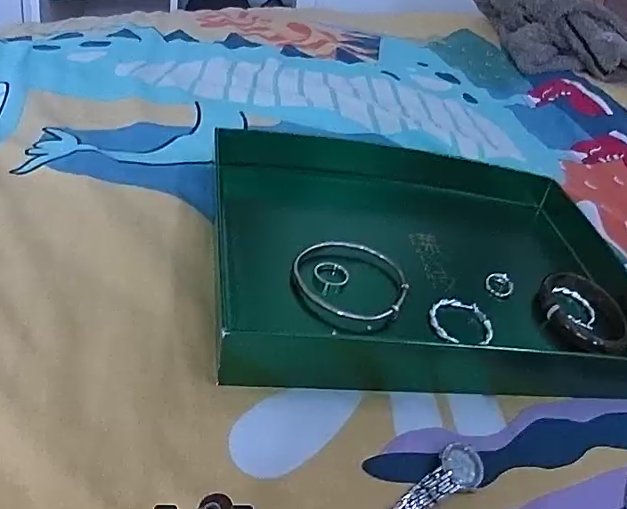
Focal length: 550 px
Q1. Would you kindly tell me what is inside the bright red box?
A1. The box is actually green; it holds rings and bangles.

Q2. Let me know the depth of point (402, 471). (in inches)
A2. ~8.9 inches

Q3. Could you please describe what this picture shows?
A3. A shallow green box holding several rings and bangles sits on a colorful patterned cloth, with a silver-toned watch lying in front of it.

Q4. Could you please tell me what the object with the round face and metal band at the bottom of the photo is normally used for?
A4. It is a wristwatch, which is normally worn to tell the time.

